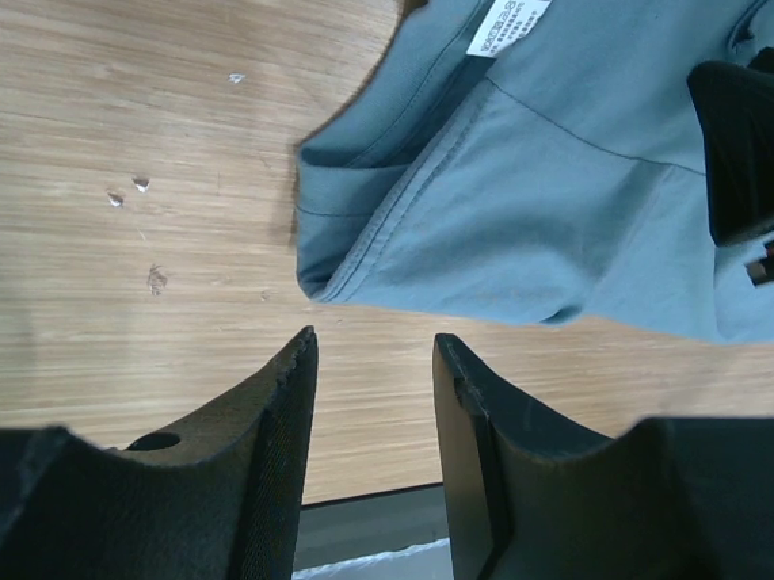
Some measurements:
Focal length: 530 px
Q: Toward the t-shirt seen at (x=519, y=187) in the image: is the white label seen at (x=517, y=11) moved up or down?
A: Down
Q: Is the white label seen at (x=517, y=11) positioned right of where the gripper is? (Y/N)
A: Y
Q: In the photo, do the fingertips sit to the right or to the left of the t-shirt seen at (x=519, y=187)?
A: Left
